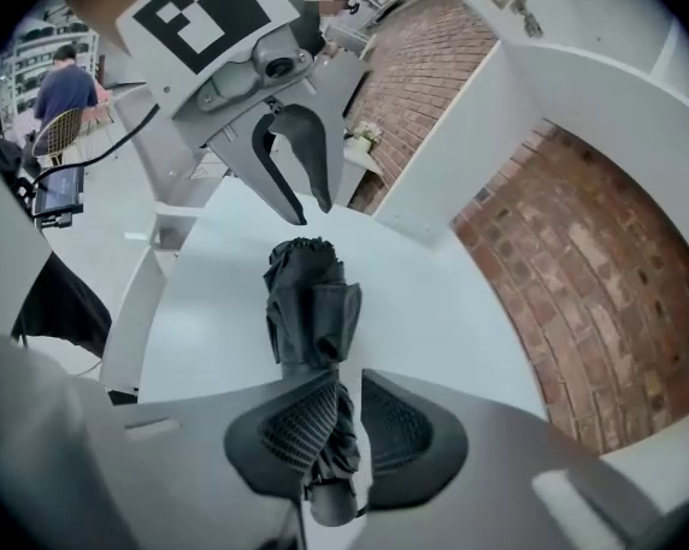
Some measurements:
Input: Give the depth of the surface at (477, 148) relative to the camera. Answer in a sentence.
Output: The estimated depth of the surface at (477, 148) from the camera is 310 mm.
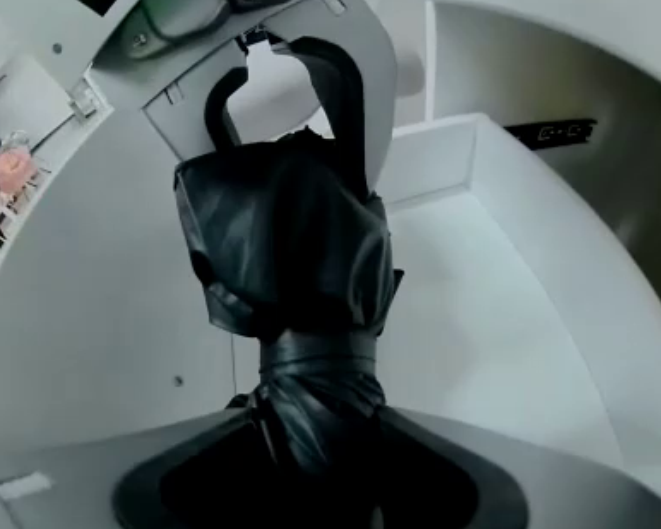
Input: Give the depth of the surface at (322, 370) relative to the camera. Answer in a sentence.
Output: The estimated depth of the surface at (322, 370) from the camera is 92 mm.
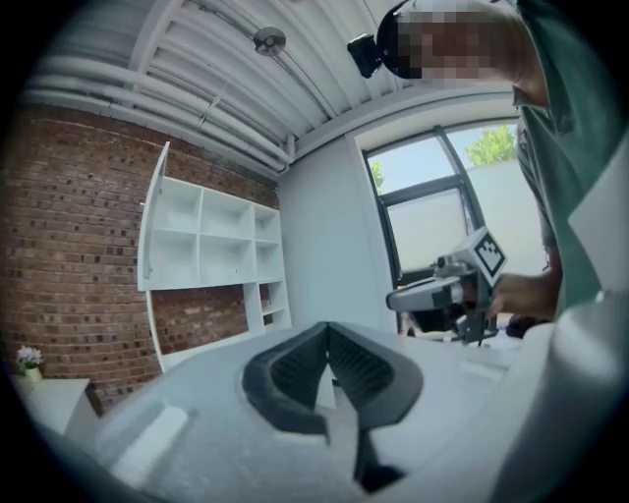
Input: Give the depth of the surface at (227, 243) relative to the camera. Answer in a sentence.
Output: The estimated depth of the surface at (227, 243) from the camera is 1032 mm.
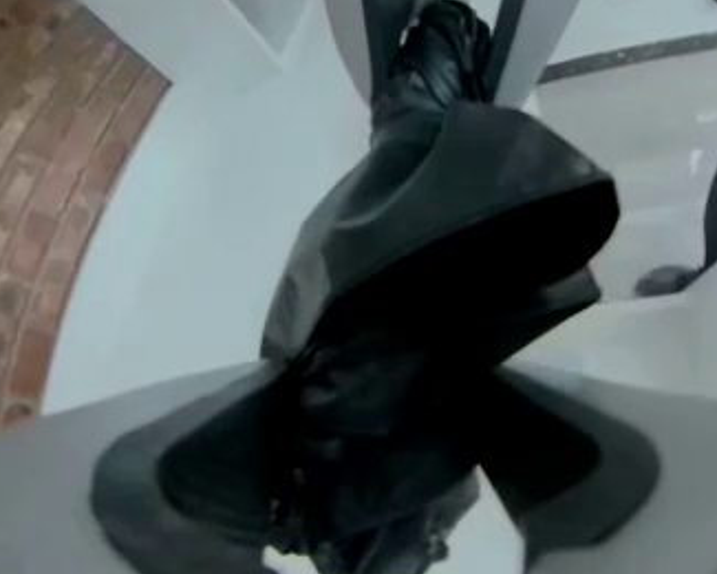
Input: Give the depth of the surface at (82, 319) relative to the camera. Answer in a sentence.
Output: The estimated depth of the surface at (82, 319) from the camera is 411 mm.
